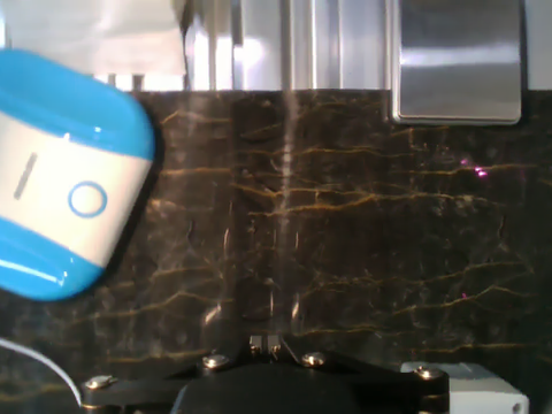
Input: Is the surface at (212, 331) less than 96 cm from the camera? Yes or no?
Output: Yes
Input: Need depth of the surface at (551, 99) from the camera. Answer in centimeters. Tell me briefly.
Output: The range from the camera to the surface at (551, 99) is 43.7 cm.
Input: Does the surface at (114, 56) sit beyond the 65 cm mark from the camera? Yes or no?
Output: No
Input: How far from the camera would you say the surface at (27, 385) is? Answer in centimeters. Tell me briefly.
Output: In camera coordinates, the surface at (27, 385) has a depth of 40.6 cm.
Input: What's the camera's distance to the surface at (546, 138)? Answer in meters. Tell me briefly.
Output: From where the picture was taken, the surface at (546, 138) is about 0.437 m away.
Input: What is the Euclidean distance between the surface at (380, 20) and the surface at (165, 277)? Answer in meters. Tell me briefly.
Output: Measured in 3D, the distance from the surface at (380, 20) to the surface at (165, 277) is 0.273 m.
